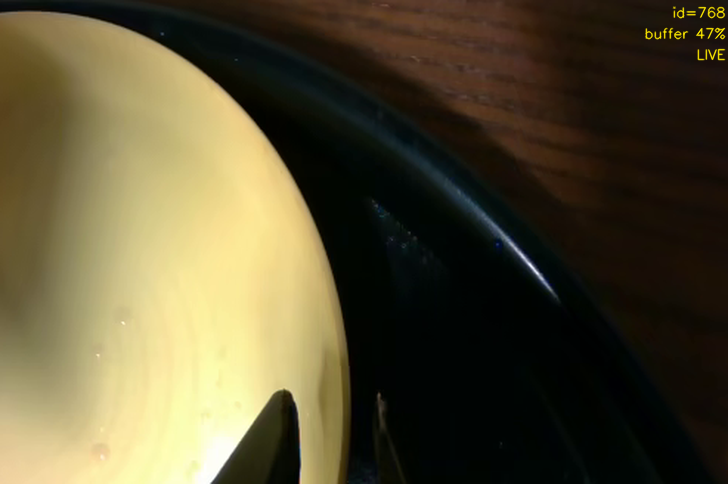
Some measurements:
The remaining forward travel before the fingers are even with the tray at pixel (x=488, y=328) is 0.8in.
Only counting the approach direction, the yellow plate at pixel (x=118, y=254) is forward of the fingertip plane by 1.8in.
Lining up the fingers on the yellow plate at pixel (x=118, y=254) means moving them 2.1in left and 0.7in up.
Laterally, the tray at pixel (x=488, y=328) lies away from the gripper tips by 1.5in right.
